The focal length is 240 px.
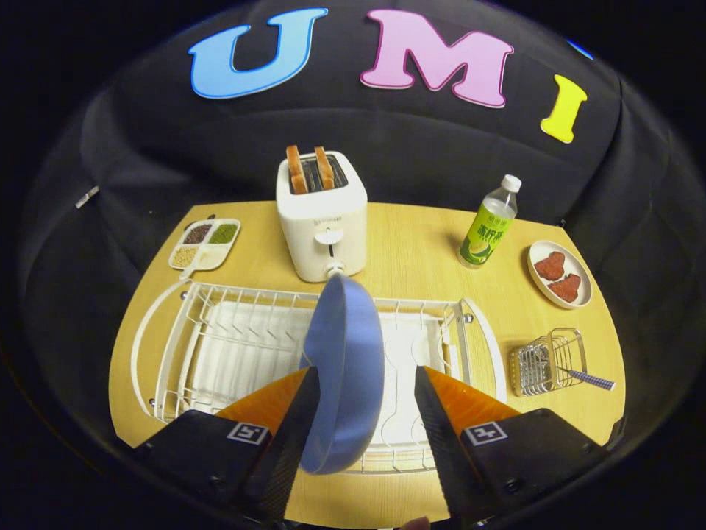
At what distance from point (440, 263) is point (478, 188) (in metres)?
0.355

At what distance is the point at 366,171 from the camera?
0.563 metres

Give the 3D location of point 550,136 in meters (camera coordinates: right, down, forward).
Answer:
(0.560, -0.449, 0.417)

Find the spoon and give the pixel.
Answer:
(586, 378)

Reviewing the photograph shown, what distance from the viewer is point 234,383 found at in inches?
10.73

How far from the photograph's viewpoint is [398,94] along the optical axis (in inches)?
15.35

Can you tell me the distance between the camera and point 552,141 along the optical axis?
43.0 centimetres

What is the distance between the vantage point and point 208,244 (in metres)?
0.451

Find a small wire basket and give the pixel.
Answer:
[549, 360]

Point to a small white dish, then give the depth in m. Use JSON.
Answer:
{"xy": [560, 274], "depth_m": 0.401}

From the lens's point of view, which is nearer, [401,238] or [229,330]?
[229,330]

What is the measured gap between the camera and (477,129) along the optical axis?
1.478 feet

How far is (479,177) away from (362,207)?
0.469m

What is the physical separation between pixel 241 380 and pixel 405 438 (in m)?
0.241

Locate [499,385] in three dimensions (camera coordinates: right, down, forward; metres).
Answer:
(0.137, 0.131, 0.169)

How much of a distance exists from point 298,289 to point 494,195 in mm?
374

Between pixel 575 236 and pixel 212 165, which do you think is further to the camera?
pixel 575 236

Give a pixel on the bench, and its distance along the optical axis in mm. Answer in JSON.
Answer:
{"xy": [411, 249], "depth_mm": 473}

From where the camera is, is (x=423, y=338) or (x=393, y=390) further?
(x=423, y=338)

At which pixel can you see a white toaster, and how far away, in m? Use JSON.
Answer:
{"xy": [322, 218], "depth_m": 0.299}

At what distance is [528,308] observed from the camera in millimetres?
364

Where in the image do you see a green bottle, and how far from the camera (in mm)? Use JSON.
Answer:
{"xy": [487, 222], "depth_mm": 354}

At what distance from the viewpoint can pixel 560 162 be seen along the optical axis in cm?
48.6
